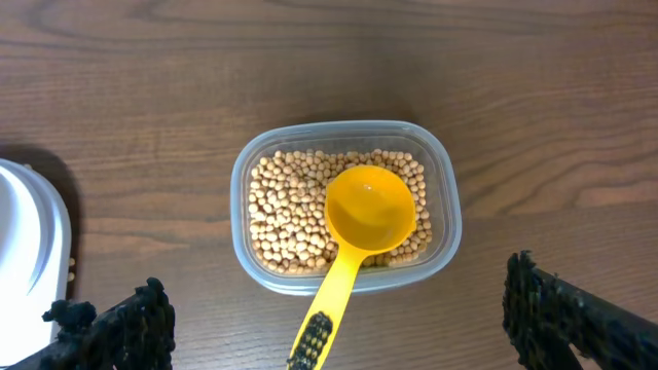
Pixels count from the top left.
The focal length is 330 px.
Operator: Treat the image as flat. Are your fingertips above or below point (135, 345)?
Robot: Above.
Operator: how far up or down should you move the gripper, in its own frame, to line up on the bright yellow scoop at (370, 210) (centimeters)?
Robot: Down 5.0 centimeters.
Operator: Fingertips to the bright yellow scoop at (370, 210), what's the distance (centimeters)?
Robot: 15.8 centimeters.
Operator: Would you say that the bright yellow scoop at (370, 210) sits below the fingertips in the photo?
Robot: No.
